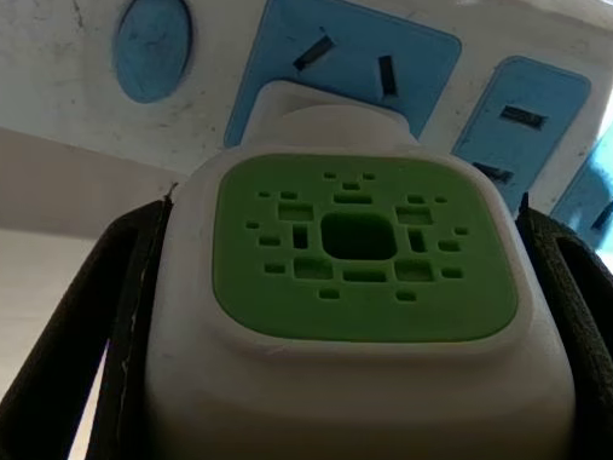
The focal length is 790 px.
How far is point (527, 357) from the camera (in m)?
0.083
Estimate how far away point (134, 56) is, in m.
0.138
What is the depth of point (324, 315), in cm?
8.4
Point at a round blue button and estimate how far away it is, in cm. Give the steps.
Pixel: (152, 41)
Endpoints: (114, 45), (190, 45)
Span in the image = 190 - 114 = 76 px
Physical span: about 1.3 cm
Distance = focal length * physical span / span in the image = 790 * 1.3 / 76 = 13.5 cm
